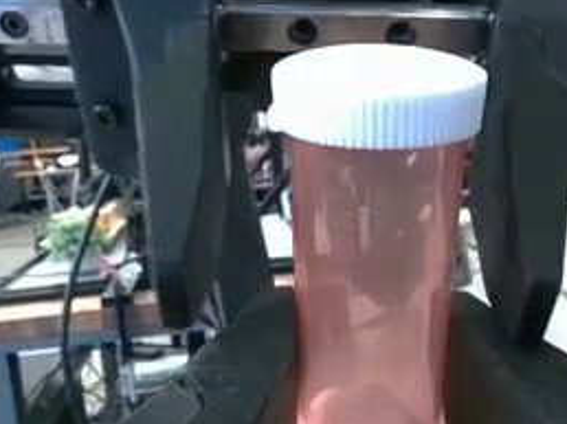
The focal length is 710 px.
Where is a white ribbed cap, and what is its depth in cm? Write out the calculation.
Position in the image: (361, 95)
Opposite edges: (273, 96), (484, 96)
Size in pixels = 484 − 273 = 211 px
Actual size ≈ 2.6 cm
Depth = focal length × actual size / size in pixels = 710 × 2.6 / 211 = 8.7 cm
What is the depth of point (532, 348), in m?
0.084
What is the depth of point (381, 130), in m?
0.083
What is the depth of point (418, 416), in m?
0.097
